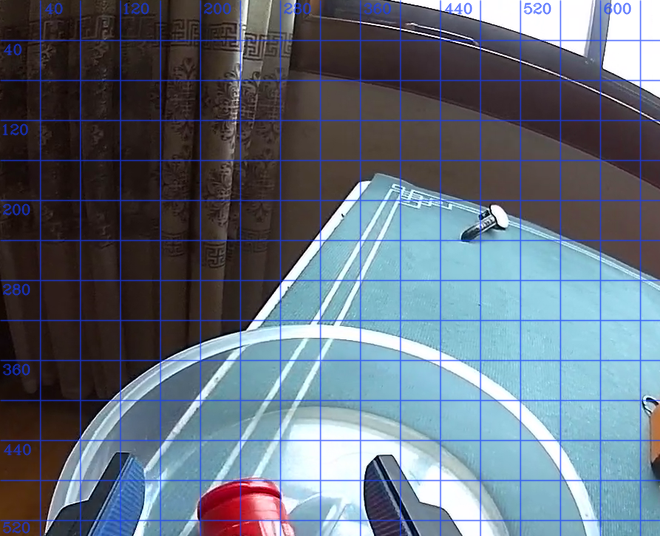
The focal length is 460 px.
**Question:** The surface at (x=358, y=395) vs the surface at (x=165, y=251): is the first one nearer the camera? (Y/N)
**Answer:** Y.

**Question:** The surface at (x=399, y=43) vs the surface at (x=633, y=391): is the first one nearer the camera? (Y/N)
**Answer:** N.

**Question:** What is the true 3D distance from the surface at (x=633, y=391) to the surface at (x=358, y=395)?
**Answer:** 25.0 cm.

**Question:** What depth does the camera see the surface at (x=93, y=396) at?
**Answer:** 100.8 cm.

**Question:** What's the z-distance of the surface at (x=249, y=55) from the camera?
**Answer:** 71.5 cm.

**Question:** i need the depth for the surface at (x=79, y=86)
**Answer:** 67.3 cm.

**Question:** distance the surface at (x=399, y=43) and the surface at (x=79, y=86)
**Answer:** 56.4 cm.

